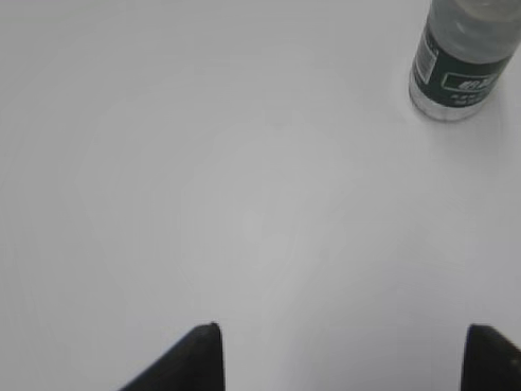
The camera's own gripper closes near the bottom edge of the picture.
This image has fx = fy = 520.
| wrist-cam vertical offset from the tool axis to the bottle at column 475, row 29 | up by 72mm |
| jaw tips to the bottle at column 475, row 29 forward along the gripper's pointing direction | 203mm |
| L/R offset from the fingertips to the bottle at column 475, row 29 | right by 75mm |
